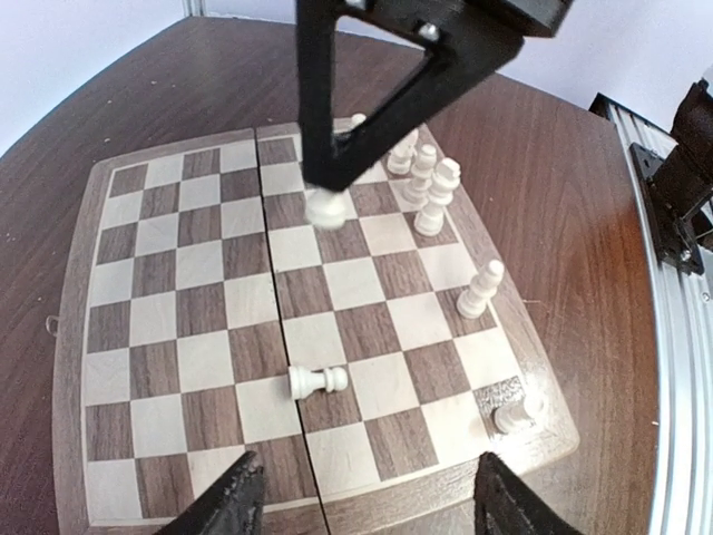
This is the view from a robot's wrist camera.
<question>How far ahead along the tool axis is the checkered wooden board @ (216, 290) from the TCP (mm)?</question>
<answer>~116 mm.</answer>
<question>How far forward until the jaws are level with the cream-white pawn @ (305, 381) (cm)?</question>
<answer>~6.9 cm.</answer>
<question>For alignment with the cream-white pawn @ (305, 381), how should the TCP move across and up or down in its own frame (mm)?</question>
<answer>Left by 30 mm / down by 25 mm.</answer>
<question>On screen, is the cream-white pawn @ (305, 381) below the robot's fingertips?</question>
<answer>No.</answer>
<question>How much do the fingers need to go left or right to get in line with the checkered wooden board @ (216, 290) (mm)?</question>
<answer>Left by 87 mm.</answer>
